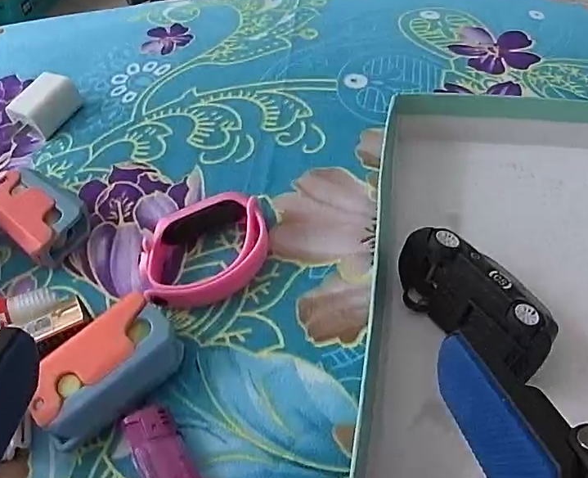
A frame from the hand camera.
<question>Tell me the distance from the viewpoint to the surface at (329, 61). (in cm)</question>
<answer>32.1 cm.</answer>
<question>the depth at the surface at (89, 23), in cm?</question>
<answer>40.5 cm from the camera.</answer>
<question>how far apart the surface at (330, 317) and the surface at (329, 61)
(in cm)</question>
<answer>They're about 18.8 cm apart.</answer>
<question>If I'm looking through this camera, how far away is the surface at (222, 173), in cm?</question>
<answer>About 27.3 cm from the camera.</answer>
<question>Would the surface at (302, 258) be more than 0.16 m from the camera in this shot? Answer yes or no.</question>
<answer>yes</answer>
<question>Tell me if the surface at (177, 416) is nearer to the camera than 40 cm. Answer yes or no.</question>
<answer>yes</answer>
